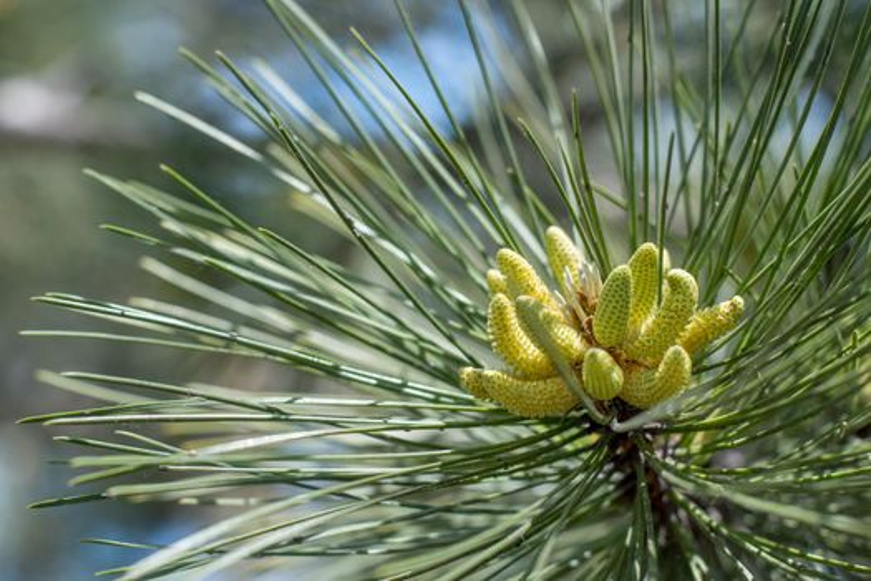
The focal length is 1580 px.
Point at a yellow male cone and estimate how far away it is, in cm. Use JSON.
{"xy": [520, 392], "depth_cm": 33.5}
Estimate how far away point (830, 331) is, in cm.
34.8
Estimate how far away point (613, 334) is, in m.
0.335
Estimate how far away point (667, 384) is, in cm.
33.2
